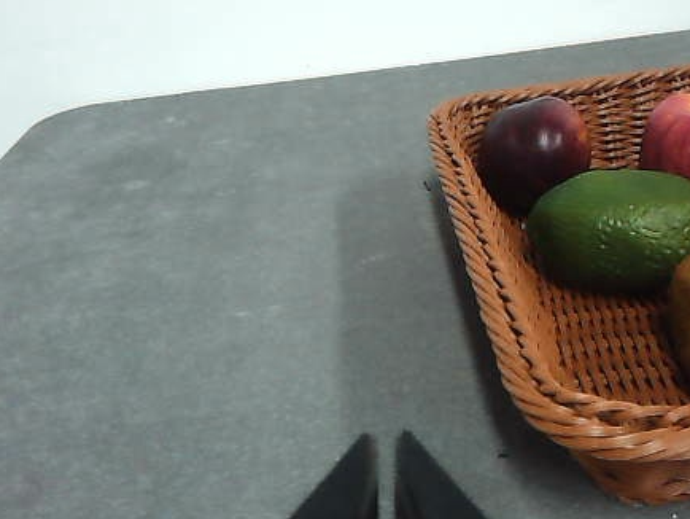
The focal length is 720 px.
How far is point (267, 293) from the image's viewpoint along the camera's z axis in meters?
0.39

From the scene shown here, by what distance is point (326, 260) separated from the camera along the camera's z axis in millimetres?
413

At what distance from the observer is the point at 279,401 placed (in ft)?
1.03

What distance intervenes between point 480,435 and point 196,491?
0.366ft

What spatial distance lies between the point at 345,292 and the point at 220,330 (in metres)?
0.07

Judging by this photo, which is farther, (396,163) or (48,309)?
(396,163)

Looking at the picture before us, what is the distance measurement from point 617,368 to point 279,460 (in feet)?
0.46

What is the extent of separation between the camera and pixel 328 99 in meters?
0.66

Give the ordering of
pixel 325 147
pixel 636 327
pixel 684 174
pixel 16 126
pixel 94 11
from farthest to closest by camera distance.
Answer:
pixel 16 126 > pixel 94 11 > pixel 325 147 > pixel 684 174 > pixel 636 327

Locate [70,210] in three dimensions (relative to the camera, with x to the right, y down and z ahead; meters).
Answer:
(-0.188, -0.033, 0.513)

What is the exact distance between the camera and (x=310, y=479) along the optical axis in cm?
27.4

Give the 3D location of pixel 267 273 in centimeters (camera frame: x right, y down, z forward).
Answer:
(-4.3, 0.8, 40.9)

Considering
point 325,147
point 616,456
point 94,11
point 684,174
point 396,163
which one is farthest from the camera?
point 94,11

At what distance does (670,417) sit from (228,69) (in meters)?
0.59

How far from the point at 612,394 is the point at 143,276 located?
26.8cm

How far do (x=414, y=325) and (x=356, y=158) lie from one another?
21.5cm

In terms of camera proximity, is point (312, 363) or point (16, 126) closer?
point (312, 363)

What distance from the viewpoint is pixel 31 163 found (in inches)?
24.11

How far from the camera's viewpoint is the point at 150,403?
0.33m

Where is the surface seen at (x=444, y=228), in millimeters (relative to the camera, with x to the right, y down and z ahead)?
(59, -18, 426)

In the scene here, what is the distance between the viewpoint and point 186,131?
0.63 m

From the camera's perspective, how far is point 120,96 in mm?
715

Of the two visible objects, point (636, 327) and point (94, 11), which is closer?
point (636, 327)
